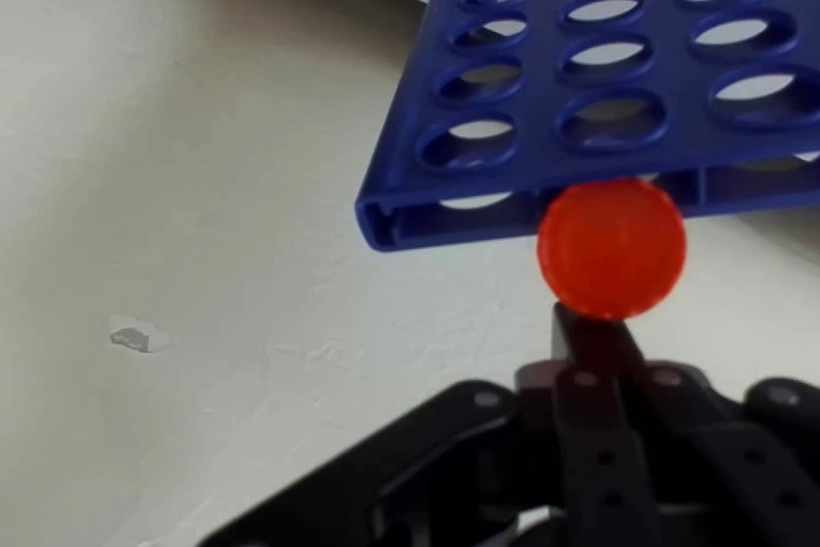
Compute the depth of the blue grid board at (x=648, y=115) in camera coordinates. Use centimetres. around 16.7 cm
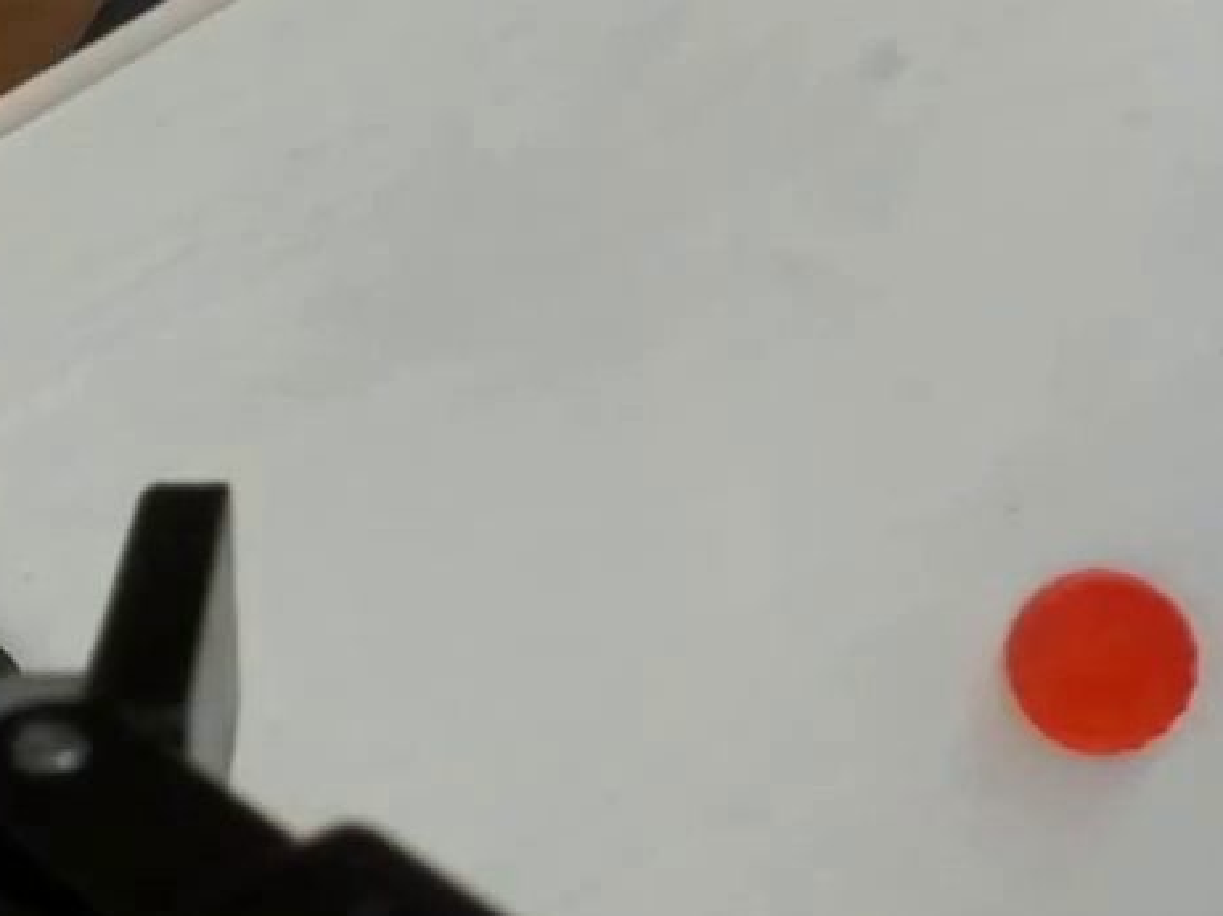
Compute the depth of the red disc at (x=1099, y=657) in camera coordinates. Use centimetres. around 34.1 cm
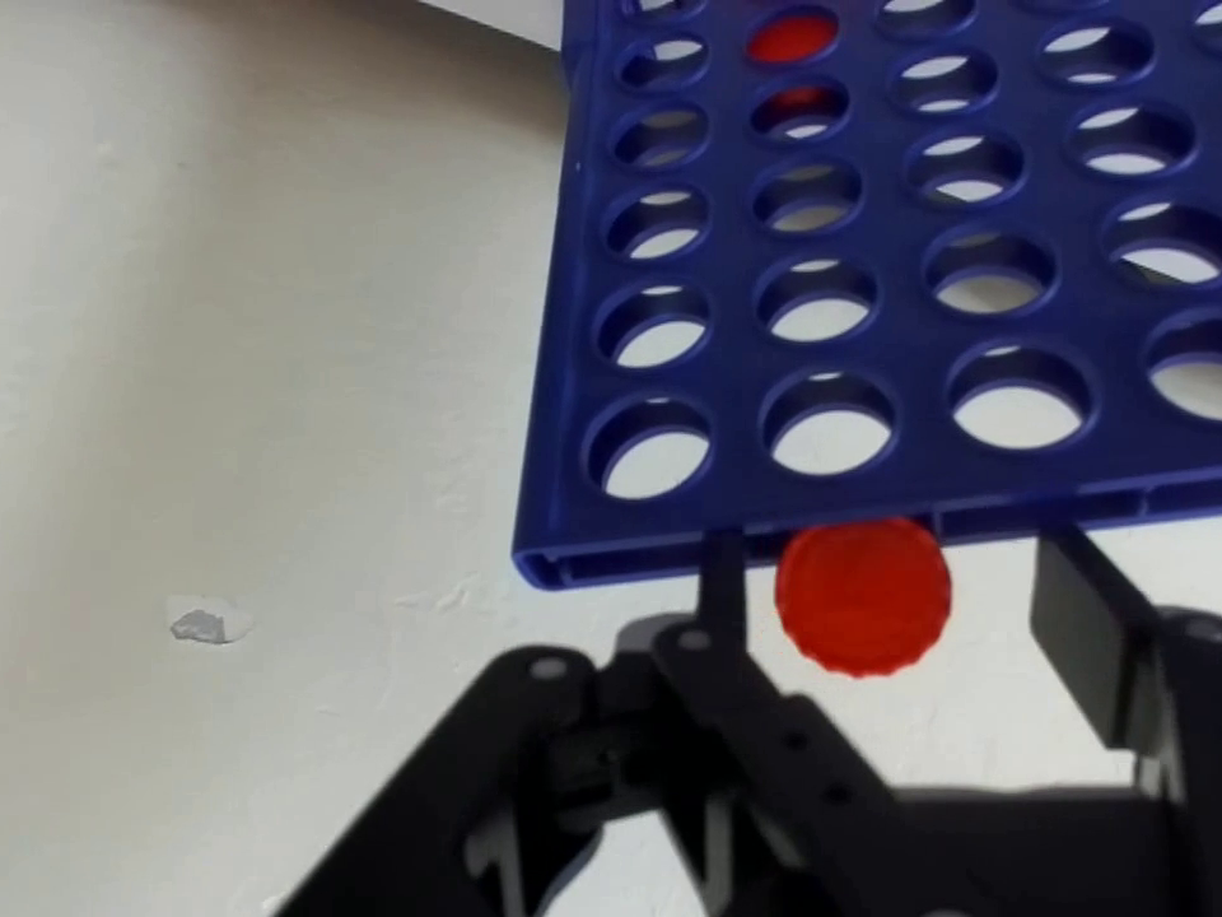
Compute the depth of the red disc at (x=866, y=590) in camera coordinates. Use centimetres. around 16.3 cm
